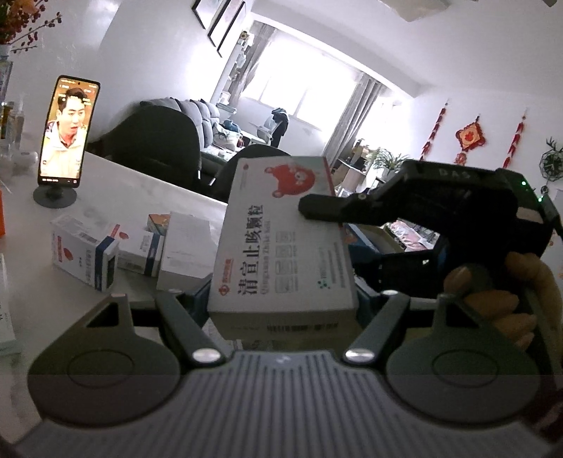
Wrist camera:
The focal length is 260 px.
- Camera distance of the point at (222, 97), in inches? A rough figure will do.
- 154 in
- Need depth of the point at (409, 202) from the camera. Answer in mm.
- 134 mm
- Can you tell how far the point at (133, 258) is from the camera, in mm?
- 270 mm
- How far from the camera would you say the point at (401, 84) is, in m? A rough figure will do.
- 3.49 m
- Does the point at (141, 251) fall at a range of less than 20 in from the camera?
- yes
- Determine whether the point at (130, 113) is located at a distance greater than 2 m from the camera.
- no
